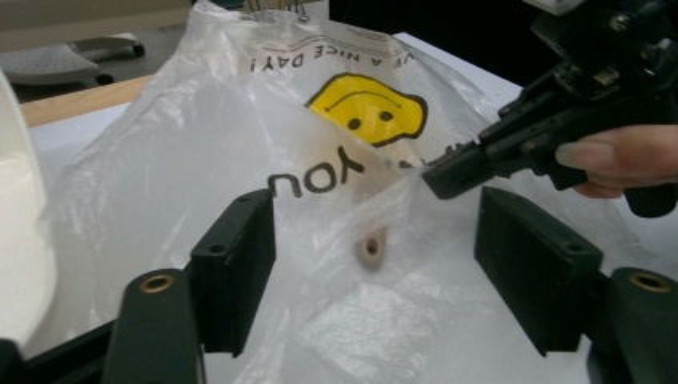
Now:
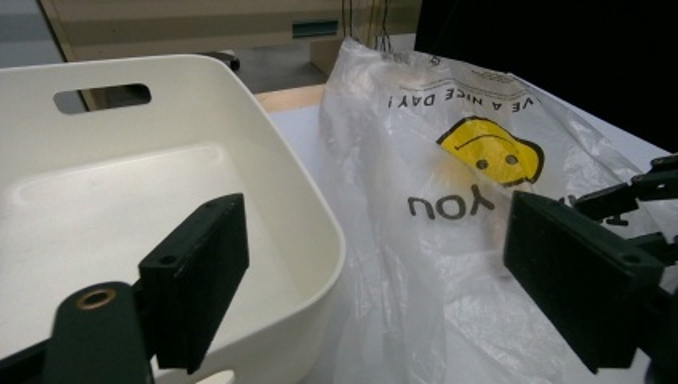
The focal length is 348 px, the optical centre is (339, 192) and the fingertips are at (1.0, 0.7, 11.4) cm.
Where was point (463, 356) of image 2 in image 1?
[312, 376]
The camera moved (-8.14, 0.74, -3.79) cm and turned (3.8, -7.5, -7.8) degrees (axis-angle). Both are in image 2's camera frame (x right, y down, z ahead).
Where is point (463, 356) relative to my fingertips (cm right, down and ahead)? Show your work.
Match in image 1: (312, 376)
Lens distortion: small
Corrected for the turn = (312, 376) rotated by (-3.8, 7.5, 7.8) degrees = (330, 403)
Disparity in x = 330 − 463 = -133 px
Pixels from centre = 330 − 339 = -9 px
Depth = (focal length × move right − pixels from centre × move ahead) ÷ disparity = (348 × (-8.14) − (-9) × (-3.79)) ÷ (-133) = (-2832.72 − 34.11) ÷ (-133) = -2866.83 ÷ (-133) = 21.6 cm
Right of the camera ≈ 7.7 cm
Down from the camera ≈ 10.3 cm
From the fingertips = (right, down, depth) − fingertips = (7.7, 10.3, 21.6) − (1.0, 0.7, 11.4) = (6.7, 9.6, 10.2) cm
Between the fingers? no
